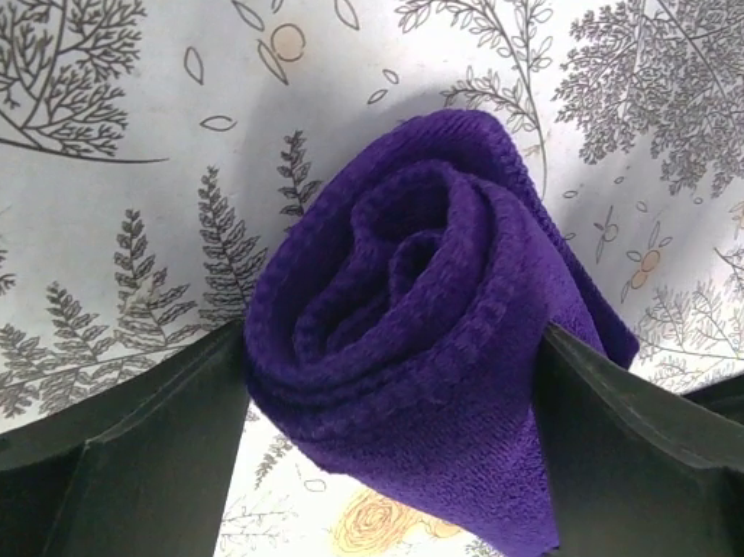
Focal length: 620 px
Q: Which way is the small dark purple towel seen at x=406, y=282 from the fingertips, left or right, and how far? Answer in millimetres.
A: Estimate: 4 millimetres to the right.
